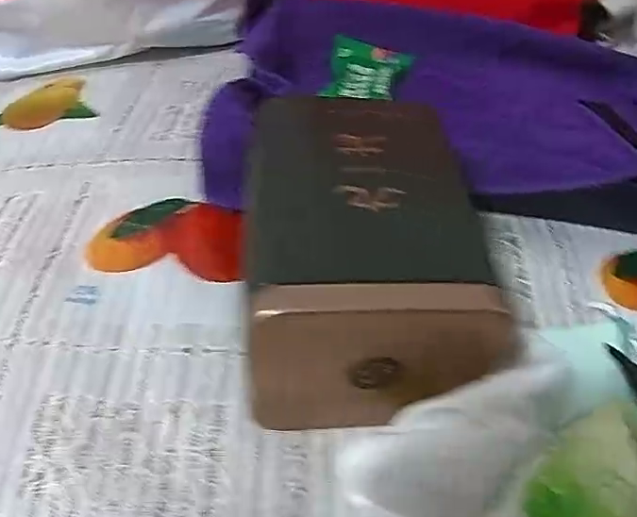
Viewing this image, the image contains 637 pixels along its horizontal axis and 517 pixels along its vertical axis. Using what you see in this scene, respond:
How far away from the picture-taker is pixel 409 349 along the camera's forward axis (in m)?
0.170

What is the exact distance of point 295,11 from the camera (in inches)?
15.80

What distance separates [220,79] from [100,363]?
230mm

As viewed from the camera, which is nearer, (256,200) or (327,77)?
(256,200)

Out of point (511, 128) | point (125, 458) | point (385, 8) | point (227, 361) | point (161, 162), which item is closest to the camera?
point (125, 458)

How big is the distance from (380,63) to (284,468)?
0.296 meters

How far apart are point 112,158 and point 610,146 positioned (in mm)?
310

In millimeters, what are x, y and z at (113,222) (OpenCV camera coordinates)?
(-100, -21, 272)

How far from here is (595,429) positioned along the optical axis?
157 millimetres

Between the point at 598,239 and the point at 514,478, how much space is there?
0.187 m

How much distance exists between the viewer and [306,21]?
40.1 centimetres

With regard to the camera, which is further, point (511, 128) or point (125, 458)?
point (511, 128)

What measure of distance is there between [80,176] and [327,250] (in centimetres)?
18.9

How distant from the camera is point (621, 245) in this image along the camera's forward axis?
0.283 meters

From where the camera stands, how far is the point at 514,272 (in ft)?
0.855

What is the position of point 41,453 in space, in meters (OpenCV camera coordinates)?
(-0.102, 0.063, 0.185)

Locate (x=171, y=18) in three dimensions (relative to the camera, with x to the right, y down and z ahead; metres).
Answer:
(-0.106, -0.170, 0.374)

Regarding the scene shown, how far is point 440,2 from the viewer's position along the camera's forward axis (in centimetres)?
41.7

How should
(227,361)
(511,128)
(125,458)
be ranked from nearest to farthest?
(125,458) < (227,361) < (511,128)

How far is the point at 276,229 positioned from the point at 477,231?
6.4 cm

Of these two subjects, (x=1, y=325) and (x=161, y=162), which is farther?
(x=161, y=162)

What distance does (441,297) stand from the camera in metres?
0.162

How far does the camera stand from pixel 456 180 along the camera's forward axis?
0.202 m
